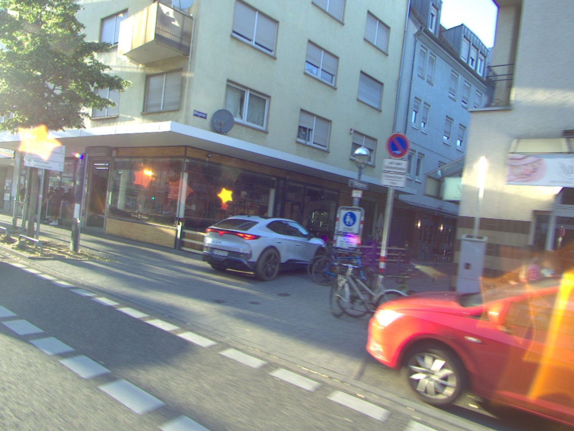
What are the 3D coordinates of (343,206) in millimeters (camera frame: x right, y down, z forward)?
(2977, -460, 18803)

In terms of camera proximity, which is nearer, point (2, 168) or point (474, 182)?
point (474, 182)

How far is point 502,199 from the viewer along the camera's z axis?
747cm

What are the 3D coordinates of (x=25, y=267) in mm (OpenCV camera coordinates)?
(-5726, 1089, 7482)

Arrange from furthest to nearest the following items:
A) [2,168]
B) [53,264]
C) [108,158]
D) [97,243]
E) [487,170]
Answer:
[2,168]
[108,158]
[97,243]
[53,264]
[487,170]

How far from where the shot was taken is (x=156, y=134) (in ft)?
36.5

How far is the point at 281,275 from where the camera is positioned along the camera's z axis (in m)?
10.2

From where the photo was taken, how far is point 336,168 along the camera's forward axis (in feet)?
50.6

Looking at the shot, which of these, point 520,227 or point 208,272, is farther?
point 208,272

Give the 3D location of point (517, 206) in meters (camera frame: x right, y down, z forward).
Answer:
(4.62, -0.17, 7.33)

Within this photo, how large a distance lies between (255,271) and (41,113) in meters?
7.09

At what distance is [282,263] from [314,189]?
1183cm

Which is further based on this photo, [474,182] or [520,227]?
[474,182]

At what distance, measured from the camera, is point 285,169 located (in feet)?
51.2

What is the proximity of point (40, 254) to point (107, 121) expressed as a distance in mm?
8432

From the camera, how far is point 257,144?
1481 cm

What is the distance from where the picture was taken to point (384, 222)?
2113cm

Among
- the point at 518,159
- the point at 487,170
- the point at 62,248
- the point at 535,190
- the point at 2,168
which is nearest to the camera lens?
the point at 518,159

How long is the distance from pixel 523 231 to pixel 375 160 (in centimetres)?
1364

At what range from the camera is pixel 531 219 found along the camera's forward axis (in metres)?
7.23

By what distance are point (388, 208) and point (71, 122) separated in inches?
667

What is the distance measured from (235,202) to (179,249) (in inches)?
319

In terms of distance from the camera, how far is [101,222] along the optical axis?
16.8 meters
